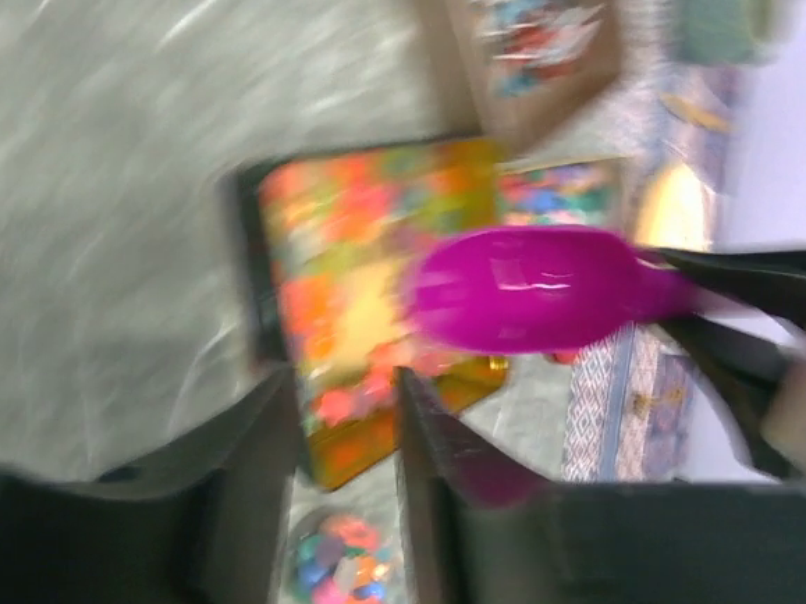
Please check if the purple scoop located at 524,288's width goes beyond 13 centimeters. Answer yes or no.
No

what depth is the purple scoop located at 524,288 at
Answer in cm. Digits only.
24.3

